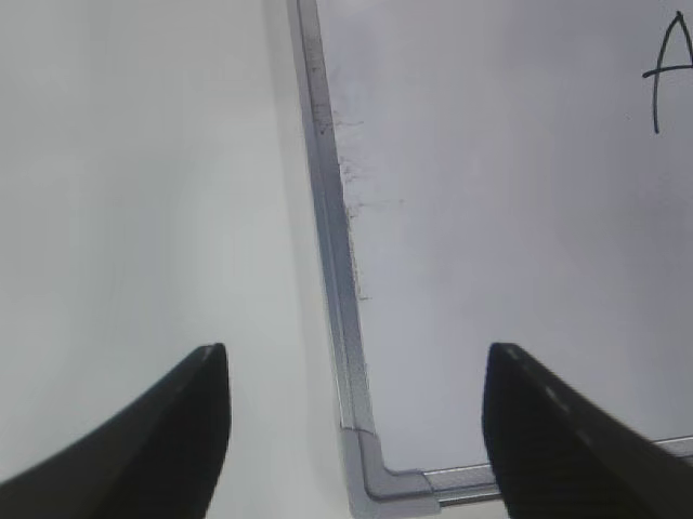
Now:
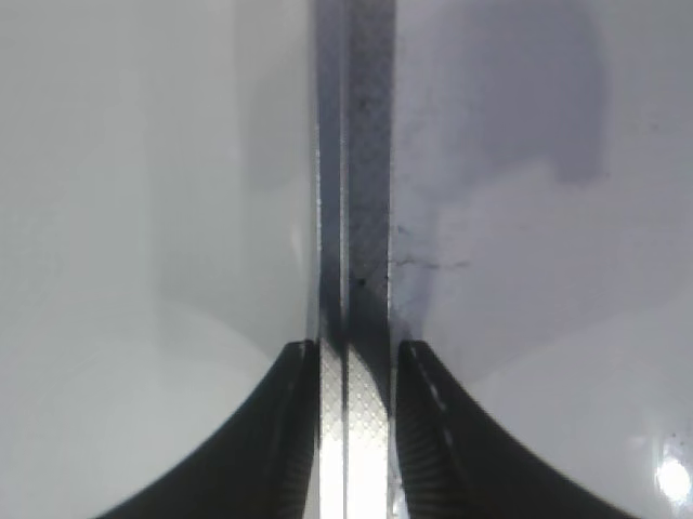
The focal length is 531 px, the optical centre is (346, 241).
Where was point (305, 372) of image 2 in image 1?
on the gripper
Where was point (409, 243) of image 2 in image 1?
[339, 117]
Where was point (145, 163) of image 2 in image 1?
[240, 102]
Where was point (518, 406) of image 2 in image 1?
[396, 180]
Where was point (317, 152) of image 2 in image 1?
[301, 89]
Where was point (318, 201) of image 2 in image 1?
[303, 106]
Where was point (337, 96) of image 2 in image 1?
[305, 68]
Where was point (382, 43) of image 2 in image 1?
[319, 49]
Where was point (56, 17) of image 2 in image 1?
[210, 58]
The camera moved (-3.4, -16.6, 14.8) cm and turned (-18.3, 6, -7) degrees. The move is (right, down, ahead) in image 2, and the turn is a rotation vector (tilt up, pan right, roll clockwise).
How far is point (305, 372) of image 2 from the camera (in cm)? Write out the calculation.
Same point in image 1: it moves with the camera, so can't triangulate
Depth ≈ 10.1 cm
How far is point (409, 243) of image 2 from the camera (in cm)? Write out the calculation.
Same point in image 1: (339, 117)
Lens distortion: small
Without the rotation = (339, 117) rotated by (18.3, -6, 7) degrees = (307, -88)
Shift in y = -88 − 243 = -331 px
Pixels from centre = -88 − 241 = -329 px
Depth = (focal length × move down − pixels from centre × move ahead) ÷ shift = (531 × (-16.6) − (-329) × 14.8) ÷ (-331) = (-8814.6 − (-4869.2)) ÷ (-331) = -3945.4 ÷ (-331) = 11.9 cm
